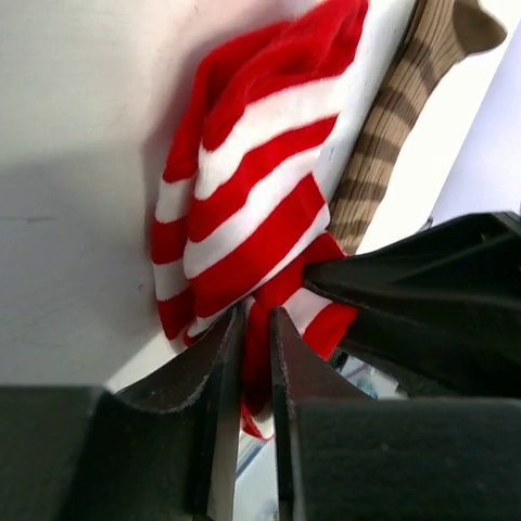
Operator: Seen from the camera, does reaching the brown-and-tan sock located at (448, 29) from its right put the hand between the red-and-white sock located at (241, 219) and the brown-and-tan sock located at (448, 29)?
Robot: No
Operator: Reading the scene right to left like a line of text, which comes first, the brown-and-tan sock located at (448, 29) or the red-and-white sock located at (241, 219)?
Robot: The brown-and-tan sock
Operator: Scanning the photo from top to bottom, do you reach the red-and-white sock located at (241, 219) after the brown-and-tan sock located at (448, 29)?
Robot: Yes
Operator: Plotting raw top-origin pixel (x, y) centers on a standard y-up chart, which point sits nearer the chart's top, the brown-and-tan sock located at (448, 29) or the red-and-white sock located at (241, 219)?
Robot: The red-and-white sock
